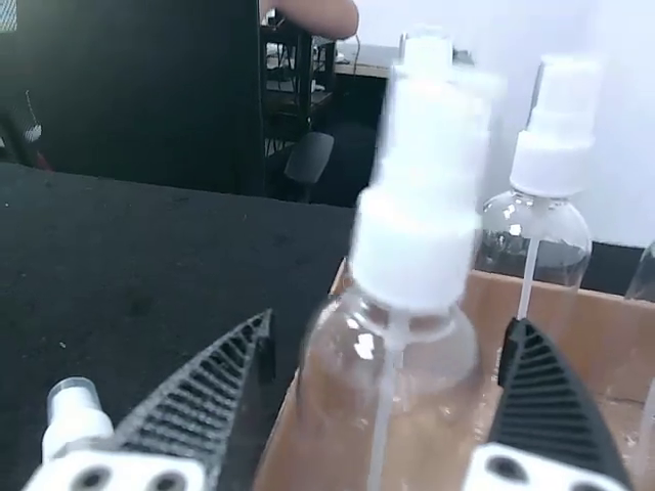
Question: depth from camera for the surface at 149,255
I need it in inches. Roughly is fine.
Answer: 10 inches

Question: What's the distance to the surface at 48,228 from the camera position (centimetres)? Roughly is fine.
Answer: 28 centimetres

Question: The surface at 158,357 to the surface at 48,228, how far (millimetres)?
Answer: 136 millimetres

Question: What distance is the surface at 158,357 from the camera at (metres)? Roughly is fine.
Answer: 0.20 metres

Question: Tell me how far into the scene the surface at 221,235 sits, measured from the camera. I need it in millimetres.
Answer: 281 millimetres

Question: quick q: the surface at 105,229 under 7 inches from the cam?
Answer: No

